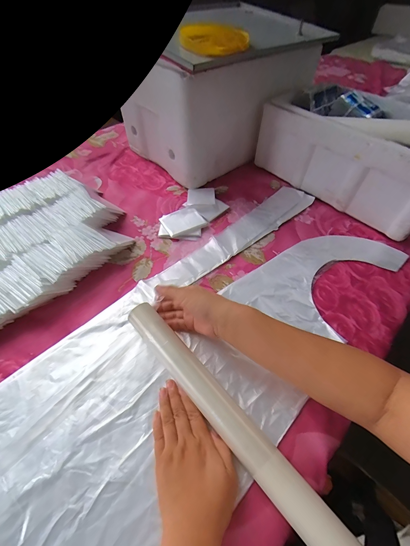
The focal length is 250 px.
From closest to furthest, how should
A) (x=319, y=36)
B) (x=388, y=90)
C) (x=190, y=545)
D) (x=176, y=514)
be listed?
(x=190, y=545) → (x=176, y=514) → (x=319, y=36) → (x=388, y=90)

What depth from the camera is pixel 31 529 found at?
10.16 inches

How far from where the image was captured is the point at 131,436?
309mm

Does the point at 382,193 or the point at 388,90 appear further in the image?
the point at 388,90

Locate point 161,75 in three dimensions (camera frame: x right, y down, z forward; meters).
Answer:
(-0.077, -0.351, 0.446)

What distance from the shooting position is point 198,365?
33.3 cm

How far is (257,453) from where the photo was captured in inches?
10.82

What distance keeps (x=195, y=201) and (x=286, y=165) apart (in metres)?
0.237

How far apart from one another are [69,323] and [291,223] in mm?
466

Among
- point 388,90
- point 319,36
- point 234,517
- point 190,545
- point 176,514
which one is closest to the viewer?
point 190,545

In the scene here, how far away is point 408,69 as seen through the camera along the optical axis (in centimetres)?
124.3

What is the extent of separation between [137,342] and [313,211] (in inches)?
18.13

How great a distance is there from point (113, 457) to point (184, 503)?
4.00 inches

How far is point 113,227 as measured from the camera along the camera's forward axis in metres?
0.529

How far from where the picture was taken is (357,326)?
1.321ft

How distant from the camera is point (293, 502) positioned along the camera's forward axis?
25.2 cm

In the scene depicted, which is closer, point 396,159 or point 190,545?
point 190,545

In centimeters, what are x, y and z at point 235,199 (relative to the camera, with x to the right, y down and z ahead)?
(7.1, -17.1, 58.6)

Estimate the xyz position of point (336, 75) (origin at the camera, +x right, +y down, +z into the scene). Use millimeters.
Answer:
(580, -872, 1109)

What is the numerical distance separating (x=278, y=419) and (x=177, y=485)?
5.58 inches

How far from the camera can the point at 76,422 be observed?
314 mm

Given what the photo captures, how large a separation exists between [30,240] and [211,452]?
1.442 feet
